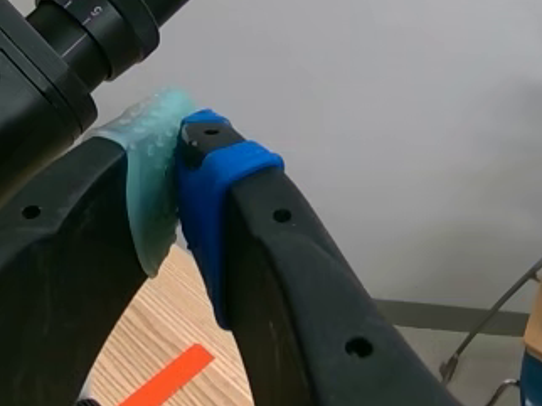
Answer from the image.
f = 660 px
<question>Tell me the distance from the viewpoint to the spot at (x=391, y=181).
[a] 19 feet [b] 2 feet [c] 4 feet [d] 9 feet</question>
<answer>c</answer>
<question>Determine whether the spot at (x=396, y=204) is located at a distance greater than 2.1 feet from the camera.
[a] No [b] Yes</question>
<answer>b</answer>
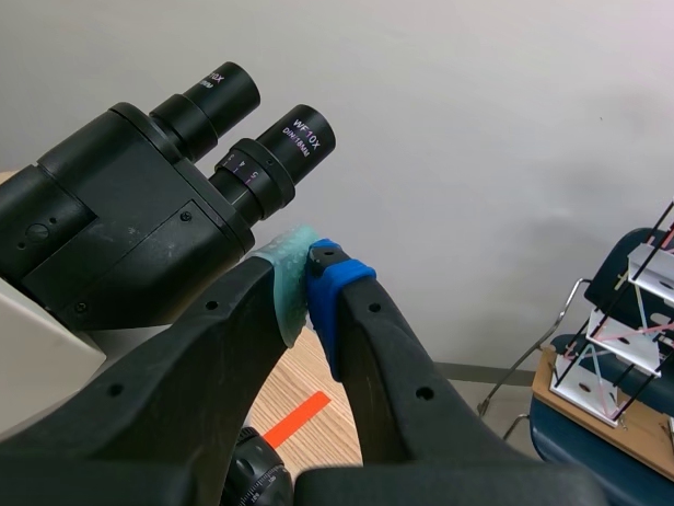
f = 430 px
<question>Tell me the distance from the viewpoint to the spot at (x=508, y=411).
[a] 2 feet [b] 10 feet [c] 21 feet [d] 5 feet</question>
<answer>d</answer>
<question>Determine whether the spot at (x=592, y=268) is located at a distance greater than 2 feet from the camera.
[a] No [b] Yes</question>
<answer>b</answer>
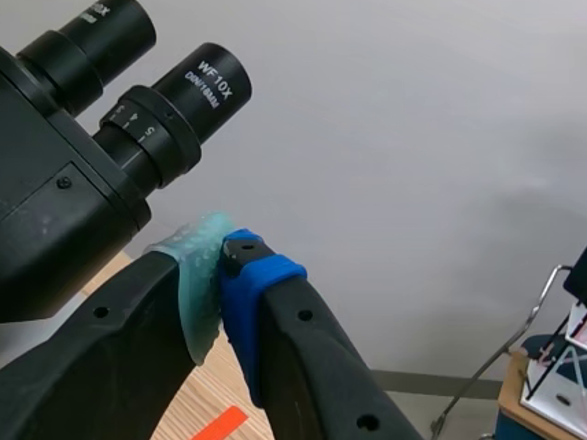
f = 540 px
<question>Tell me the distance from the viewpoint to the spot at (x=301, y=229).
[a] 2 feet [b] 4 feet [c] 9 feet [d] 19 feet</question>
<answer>b</answer>
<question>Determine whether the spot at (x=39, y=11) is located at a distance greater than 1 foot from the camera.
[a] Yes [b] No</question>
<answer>a</answer>
